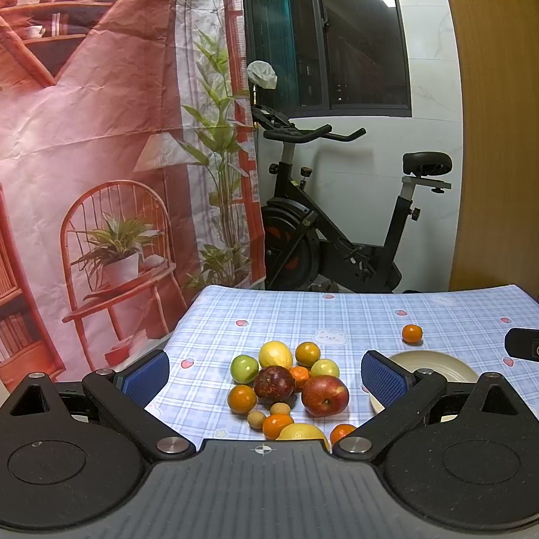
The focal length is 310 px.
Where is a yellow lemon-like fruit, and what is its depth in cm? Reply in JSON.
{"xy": [275, 353], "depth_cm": 43.9}
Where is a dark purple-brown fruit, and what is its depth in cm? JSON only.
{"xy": [274, 383], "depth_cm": 37.8}
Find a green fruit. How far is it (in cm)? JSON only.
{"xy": [244, 369], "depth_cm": 42.9}
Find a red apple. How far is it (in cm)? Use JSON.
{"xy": [325, 395], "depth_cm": 35.3}
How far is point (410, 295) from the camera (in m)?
0.638
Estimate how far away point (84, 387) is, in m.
0.082
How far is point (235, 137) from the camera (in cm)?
106.2
